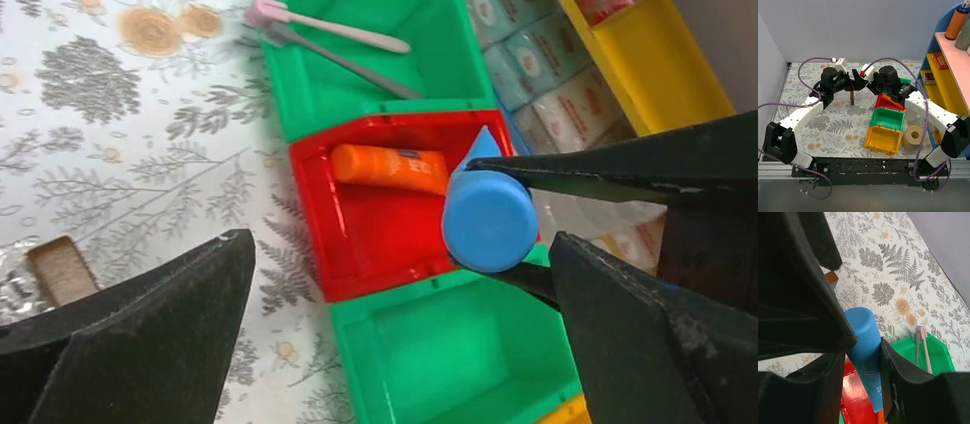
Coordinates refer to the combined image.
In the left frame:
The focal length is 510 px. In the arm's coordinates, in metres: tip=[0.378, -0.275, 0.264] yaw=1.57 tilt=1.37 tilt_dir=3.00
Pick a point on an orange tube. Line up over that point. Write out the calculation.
Orange tube: pixel (386, 166)
Spot straight below the gripper: (189, 338)
Offset right in the image ≈ 0.107 m
Offset up in the image ≈ 0.131 m
Image right, in the arm's axes = (cos(yaw), sin(yaw)) = (cos(1.57), sin(1.57)) = (0.001, 1.000)
Image up, in the arm's axes = (-sin(yaw), cos(yaw)) = (-1.000, 0.001)
Move = offset right × image right + offset up × image up = 0.107 × (0.001, 1.000) + 0.131 × (-1.000, 0.001) = (-0.131, 0.107) m
Target = tip + move = (0.378, -0.275) + (-0.131, 0.107) = (0.247, -0.168) m
Distance to move = √((-0.131)² + 0.107²) = 0.169 m
Lined up before moving (within 0.02 m)? 0.169 ≥ 0.02, so no
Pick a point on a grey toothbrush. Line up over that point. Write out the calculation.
Grey toothbrush: pixel (340, 55)
Spot straight below the gripper: (189, 338)
Offset right in the image ≈ 0.065 m
Offset up in the image ≈ 0.225 m
Image right, in the arm's axes = (cos(yaw), sin(yaw)) = (cos(1.57), sin(1.57)) = (0.001, 1.000)
Image up, in the arm's axes = (-sin(yaw), cos(yaw)) = (-1.000, 0.001)
Move = offset right × image right + offset up × image up = 0.065 × (0.001, 1.000) + 0.225 × (-1.000, 0.001) = (-0.225, 0.065) m
Target = tip + move = (0.378, -0.275) + (-0.225, 0.065) = (0.153, -0.210) m
Distance to move = √((-0.225)² + 0.065²) = 0.234 m
Lined up before moving (within 0.02 m)? 0.234 ≥ 0.02, so no
